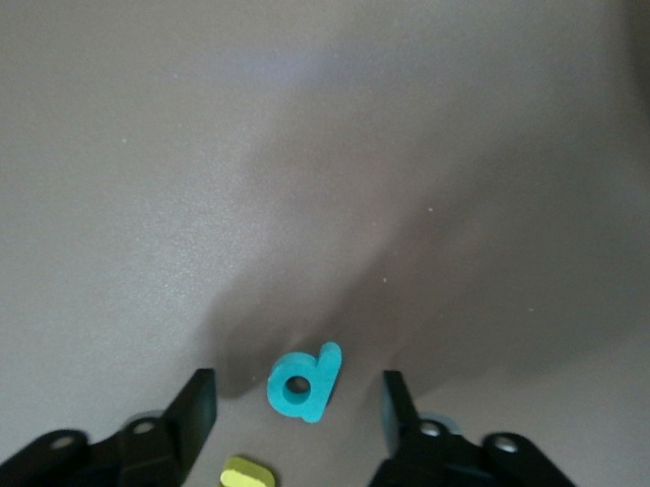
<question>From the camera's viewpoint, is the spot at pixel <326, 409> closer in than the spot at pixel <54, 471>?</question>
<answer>No.</answer>
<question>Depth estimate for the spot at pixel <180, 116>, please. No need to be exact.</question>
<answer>Roughly 15 cm.</answer>
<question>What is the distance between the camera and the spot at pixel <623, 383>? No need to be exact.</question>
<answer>Roughly 15 cm.</answer>
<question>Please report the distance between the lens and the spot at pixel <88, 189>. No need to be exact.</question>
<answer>Roughly 15 cm.</answer>
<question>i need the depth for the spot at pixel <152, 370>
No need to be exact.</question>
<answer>Roughly 16 cm.</answer>
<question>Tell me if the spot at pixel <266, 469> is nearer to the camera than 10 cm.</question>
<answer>No.</answer>
